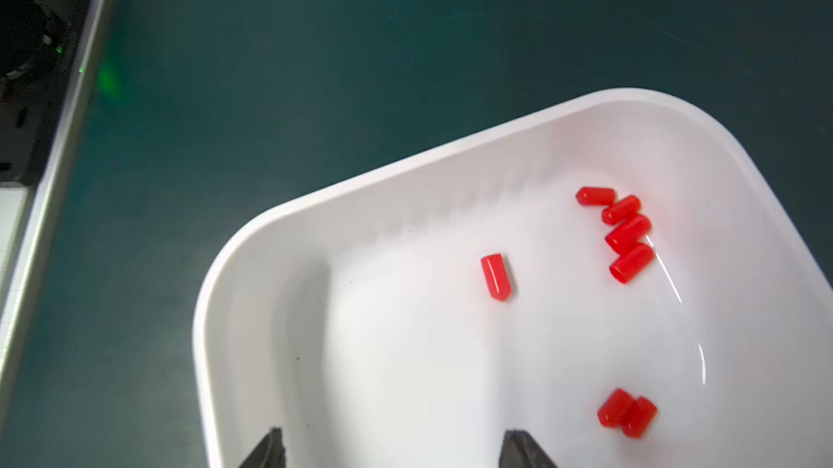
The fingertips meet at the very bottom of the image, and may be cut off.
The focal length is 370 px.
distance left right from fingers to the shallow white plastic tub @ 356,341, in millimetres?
18mm to the left.

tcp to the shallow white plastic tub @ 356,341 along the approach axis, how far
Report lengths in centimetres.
11.0cm.

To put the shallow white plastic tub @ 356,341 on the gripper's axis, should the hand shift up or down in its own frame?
Down.

